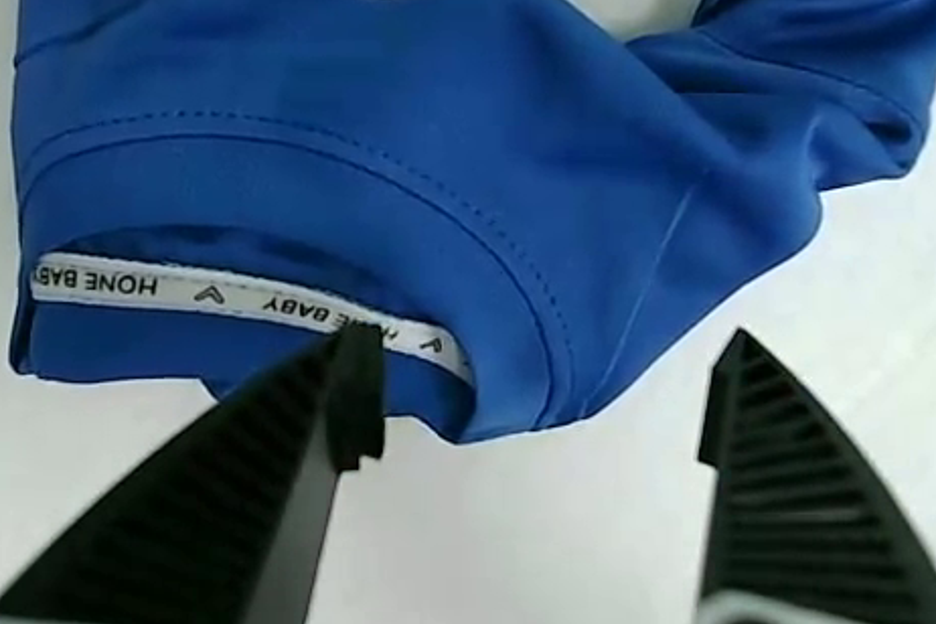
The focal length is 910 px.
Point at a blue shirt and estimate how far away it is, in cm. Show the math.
Location: (383, 104)
Endpoints: (20, 15), (916, 154)
Span in the image = √((916 - 20)² + (154 - 15)²) = 907 px
Real span ≈ 17.9 cm
Distance from the camera = focal length · real span / span in the image = 910 · 17.9 / 907 = 18.0 cm
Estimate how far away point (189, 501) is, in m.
0.096
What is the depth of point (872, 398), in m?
0.209
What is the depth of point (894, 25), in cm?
17.6
